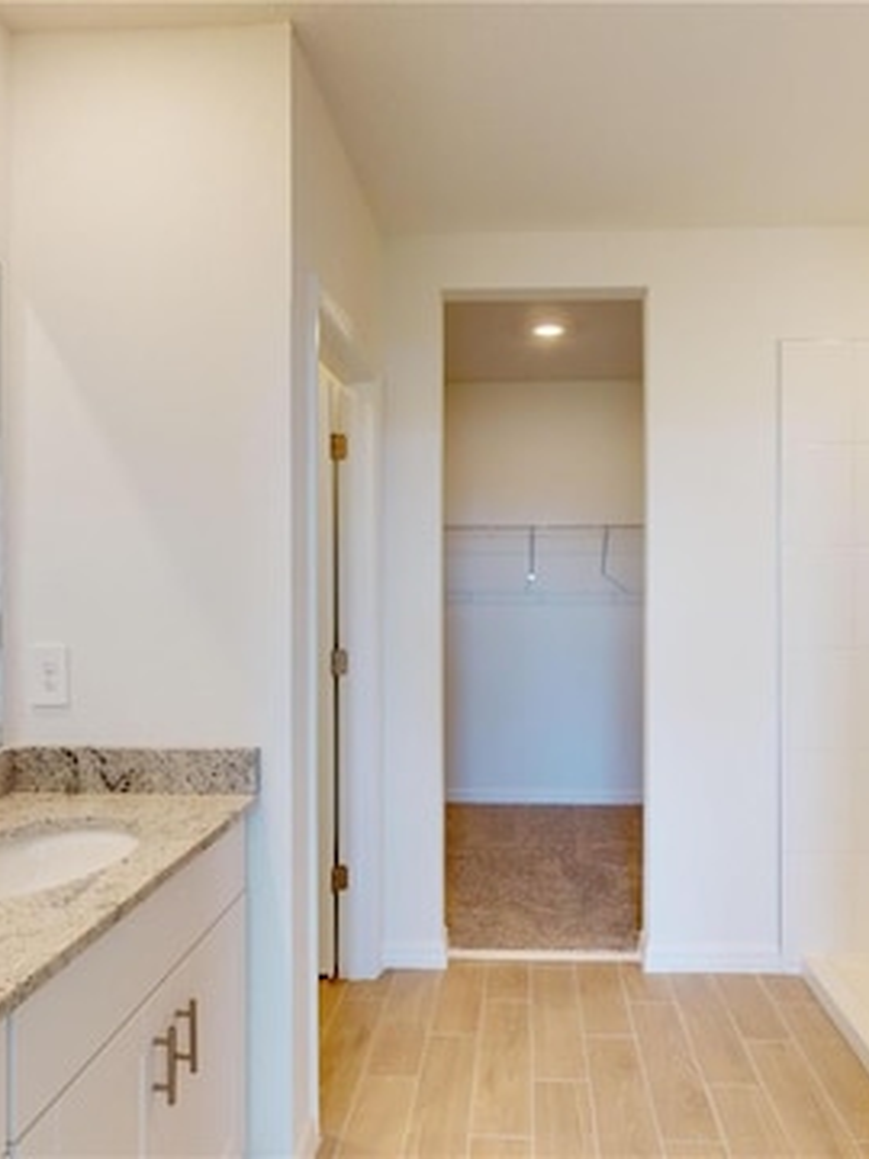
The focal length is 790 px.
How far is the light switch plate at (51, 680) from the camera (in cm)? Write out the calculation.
Opposite edges: (47, 643), (49, 708)
Physical size ≈ 13.7 cm
Size in pixels = √((49 - 47)² + (708 - 643)²) = 65 px
Distance from the camera = focal length · physical size / size in pixels = 790 · 13.7 / 65 = 166.5 cm
